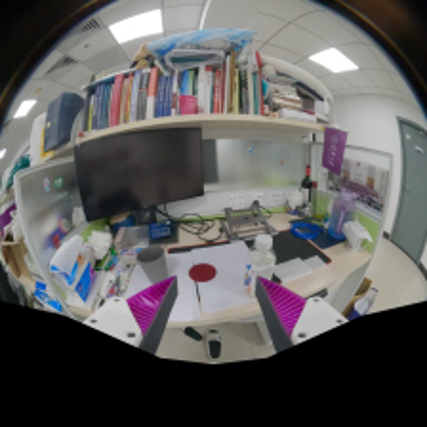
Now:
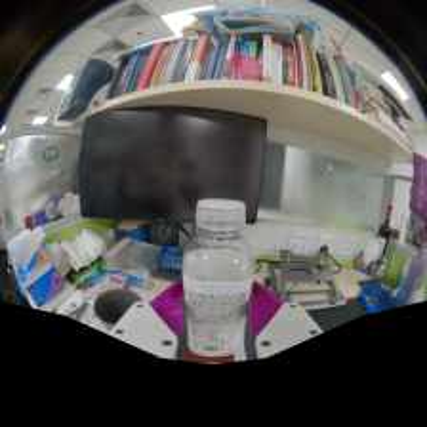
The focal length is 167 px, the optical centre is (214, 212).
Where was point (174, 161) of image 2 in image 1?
[146, 167]
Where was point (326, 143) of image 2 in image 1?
[247, 131]
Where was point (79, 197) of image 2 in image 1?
[82, 208]
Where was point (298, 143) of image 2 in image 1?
[225, 136]
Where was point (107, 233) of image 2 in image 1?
[105, 229]
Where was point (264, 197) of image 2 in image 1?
[205, 176]
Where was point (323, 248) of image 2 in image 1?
[255, 202]
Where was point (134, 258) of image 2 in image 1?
[134, 237]
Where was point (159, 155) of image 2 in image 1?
[136, 166]
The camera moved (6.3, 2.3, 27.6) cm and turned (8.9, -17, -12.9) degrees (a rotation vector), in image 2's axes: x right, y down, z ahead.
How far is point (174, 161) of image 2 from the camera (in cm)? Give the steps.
Match in image 1: (146, 167)
Lens distortion: too large to triangulate
Depth by eye ≈ 42.3 cm
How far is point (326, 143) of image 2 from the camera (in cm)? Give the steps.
Match in image 1: (247, 131)
Lens distortion: too large to triangulate
Depth by eye ≈ 45.8 cm
